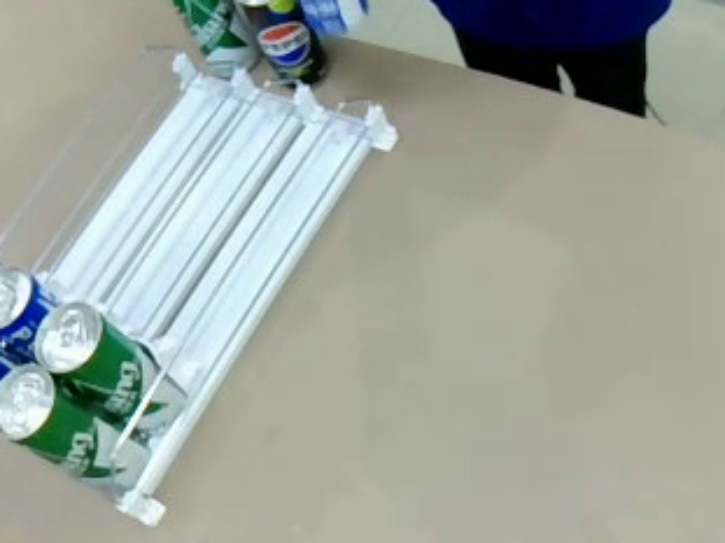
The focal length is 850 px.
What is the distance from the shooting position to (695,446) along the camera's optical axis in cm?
51.4

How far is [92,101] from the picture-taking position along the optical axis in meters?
0.889

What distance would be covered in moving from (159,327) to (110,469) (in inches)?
5.82

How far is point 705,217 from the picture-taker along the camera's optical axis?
1.913ft

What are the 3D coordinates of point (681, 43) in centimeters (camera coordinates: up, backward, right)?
(51.3, -175.4, 70.4)

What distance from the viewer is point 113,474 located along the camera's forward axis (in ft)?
1.951

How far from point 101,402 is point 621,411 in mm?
353

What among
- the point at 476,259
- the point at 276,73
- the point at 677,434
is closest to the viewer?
the point at 677,434

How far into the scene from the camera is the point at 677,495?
50.4cm

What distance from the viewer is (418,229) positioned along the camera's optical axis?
26.88 inches

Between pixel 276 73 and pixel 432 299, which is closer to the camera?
pixel 432 299

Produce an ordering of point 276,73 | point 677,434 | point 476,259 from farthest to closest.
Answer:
point 276,73
point 476,259
point 677,434

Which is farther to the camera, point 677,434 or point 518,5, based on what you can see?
point 518,5

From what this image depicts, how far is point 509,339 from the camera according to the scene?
60.7 cm

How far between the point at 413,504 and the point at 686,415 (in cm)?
19.8

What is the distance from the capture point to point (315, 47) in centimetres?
75.1

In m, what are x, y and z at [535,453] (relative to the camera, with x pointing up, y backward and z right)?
(-0.122, -0.559, 0.117)

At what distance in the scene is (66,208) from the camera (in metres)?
0.820

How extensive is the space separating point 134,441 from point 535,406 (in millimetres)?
288

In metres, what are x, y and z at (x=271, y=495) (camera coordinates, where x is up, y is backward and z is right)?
(-0.171, -0.632, -0.069)

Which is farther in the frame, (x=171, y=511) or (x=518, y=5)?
(x=518, y=5)

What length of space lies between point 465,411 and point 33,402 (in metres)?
0.295

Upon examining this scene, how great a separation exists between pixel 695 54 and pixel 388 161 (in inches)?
50.26
